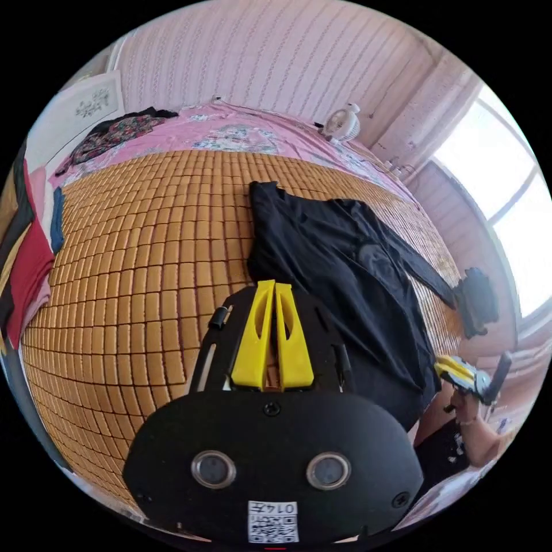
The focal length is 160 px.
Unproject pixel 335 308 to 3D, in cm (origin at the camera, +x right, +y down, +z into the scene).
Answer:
(9.3, 4.4, 25.0)

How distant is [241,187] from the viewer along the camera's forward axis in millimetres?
339

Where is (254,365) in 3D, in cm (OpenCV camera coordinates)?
(-1.0, 3.7, 6.5)

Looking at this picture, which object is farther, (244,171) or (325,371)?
(244,171)

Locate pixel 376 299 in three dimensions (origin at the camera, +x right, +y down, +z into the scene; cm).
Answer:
(19.9, 3.6, 28.9)

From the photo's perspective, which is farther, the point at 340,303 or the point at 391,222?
the point at 391,222

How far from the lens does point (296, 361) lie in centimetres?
6.7

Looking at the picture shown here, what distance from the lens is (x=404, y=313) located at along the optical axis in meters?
0.281

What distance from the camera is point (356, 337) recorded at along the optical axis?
25.0cm

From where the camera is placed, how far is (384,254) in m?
0.363

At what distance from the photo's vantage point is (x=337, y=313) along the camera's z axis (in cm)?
25.0

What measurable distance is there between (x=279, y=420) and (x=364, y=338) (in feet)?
0.863

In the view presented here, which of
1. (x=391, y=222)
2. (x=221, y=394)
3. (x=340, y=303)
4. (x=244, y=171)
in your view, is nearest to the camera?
(x=221, y=394)

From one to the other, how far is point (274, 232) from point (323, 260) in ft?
0.316

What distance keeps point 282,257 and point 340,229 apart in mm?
200

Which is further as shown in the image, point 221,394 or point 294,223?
point 294,223

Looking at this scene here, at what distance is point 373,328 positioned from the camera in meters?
0.260

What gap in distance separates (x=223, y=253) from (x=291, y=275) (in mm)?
117

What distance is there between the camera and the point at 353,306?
25.3 centimetres

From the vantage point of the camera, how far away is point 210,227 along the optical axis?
0.267 metres

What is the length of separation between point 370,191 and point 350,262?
52.6 centimetres

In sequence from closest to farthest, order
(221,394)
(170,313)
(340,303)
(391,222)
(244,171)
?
(221,394)
(170,313)
(340,303)
(244,171)
(391,222)

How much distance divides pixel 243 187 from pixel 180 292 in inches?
11.07
